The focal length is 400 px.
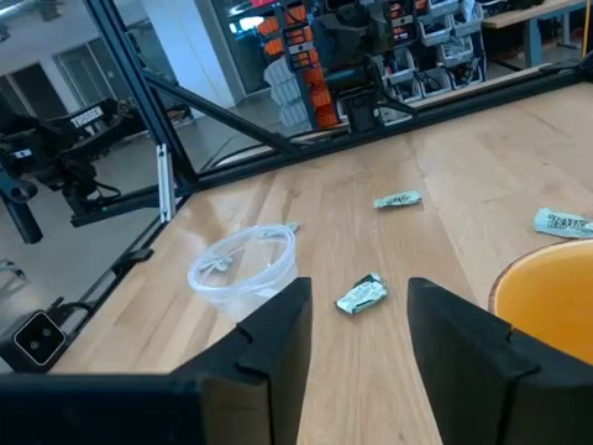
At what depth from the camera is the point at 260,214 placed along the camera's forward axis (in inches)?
23.29

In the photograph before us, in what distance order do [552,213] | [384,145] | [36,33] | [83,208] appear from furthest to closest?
[36,33], [83,208], [384,145], [552,213]

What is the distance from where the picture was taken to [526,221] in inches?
14.10

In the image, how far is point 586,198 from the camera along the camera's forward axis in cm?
35.8

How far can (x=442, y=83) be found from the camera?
2069mm

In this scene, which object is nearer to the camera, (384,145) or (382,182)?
(382,182)

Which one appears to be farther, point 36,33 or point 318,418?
point 36,33

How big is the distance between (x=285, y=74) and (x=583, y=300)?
2730 millimetres

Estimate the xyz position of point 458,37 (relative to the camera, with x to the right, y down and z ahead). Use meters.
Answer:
(0.801, -0.910, 1.916)

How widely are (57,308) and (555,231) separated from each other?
1.690ft

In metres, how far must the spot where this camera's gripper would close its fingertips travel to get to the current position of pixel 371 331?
0.214

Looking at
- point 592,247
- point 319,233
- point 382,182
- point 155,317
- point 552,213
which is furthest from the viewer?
point 382,182

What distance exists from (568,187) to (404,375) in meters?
0.271

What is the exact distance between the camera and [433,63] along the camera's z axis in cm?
207.6

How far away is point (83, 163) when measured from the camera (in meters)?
0.844

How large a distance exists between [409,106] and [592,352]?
23.20 inches

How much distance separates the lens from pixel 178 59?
4.770 meters

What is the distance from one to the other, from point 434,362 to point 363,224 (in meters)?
0.380

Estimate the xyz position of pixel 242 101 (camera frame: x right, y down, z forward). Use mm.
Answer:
(-659, -1499, 5020)

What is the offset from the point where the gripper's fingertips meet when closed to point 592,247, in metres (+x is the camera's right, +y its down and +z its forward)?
(0.110, -0.008, 0.054)

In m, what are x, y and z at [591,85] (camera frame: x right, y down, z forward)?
(0.462, -0.214, 0.595)

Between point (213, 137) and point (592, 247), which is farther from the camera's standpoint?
point (213, 137)

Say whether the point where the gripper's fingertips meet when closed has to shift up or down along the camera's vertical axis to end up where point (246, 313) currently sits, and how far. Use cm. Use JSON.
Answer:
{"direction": "down", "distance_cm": 6.8}

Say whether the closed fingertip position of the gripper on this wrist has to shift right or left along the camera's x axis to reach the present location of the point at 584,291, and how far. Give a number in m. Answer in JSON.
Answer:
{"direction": "right", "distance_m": 0.109}

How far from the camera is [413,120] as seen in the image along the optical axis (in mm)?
683

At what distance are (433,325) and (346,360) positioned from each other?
0.727 ft

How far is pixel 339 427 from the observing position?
247mm
